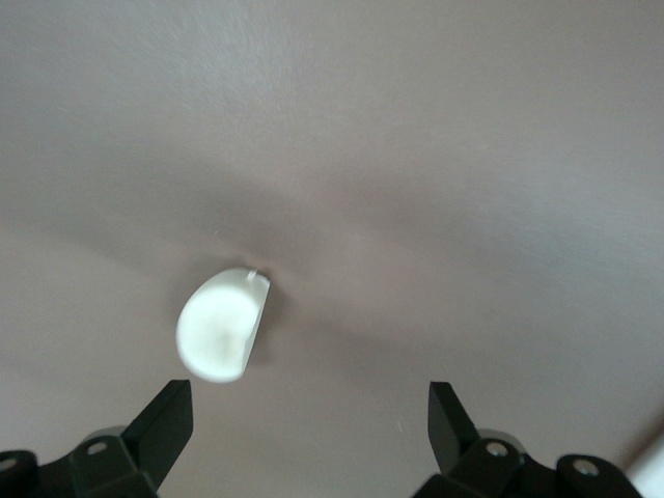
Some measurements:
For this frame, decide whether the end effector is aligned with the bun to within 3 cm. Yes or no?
No.
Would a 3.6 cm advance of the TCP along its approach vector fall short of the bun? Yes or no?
Yes.
